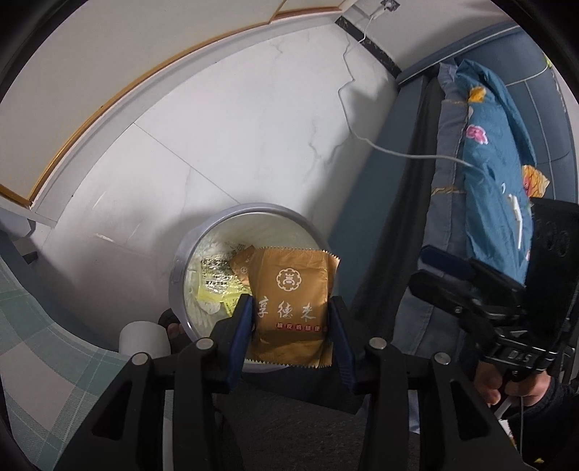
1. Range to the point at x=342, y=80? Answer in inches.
27.1 inches.
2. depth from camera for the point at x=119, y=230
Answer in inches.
13.9 inches.
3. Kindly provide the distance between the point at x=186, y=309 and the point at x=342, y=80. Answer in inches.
36.5 inches.
